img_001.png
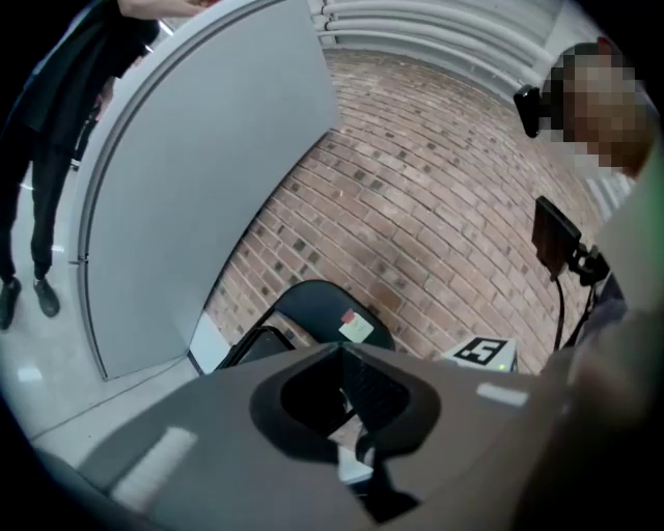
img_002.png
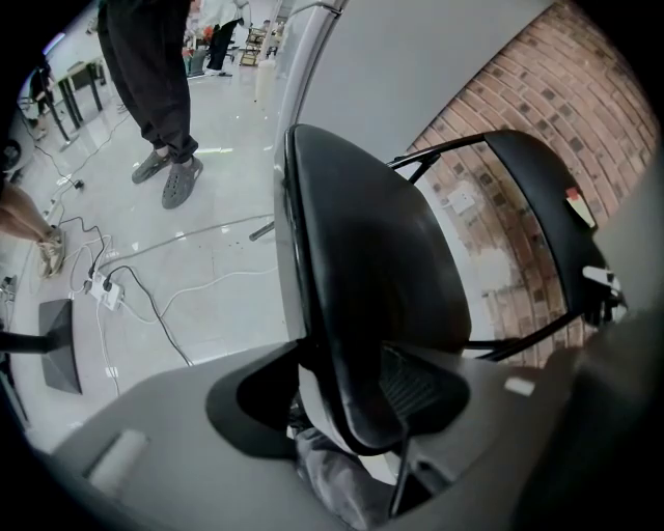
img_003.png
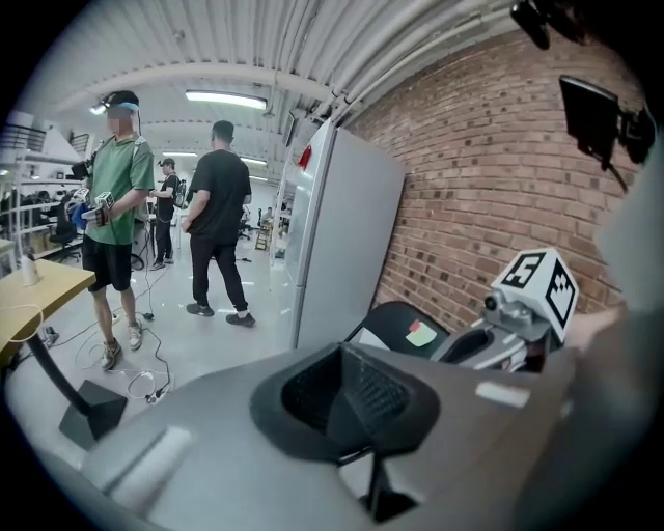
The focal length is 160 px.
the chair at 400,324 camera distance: 0.539 meters.
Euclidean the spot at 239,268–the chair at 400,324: 2.723 meters.
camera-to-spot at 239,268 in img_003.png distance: 2.470 meters.
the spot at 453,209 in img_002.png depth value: 0.512 meters.
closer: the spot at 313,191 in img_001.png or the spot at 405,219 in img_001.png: The spot at 405,219 in img_001.png.
